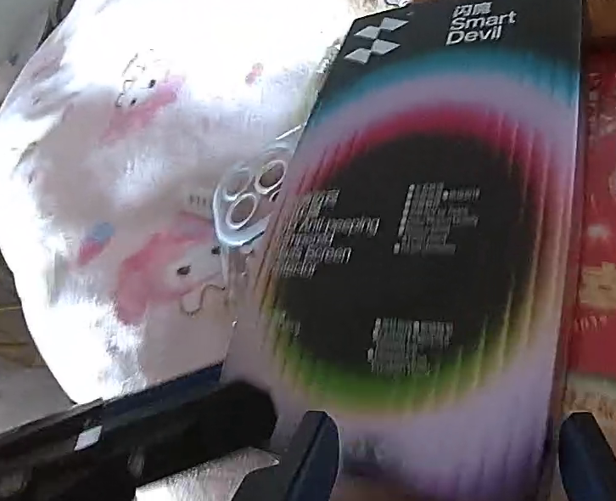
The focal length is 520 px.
what depth is pixel (554, 98) at
(in inches) No need to be exact.
Answer:
6 inches
How far does the camera sit from pixel (39, 258) in inches? No need to be exact.
Answer:
13 inches
What's the depth to pixel (176, 361) in inches? No need to be exact.
Answer:
8 inches
What's the distance from my viewpoint to pixel (369, 70) in inches? No need to be exact.
Answer:
7 inches
Tell me the distance from the viewpoint to pixel (75, 223). (in inches) No need to be exact.
Answer:
12 inches
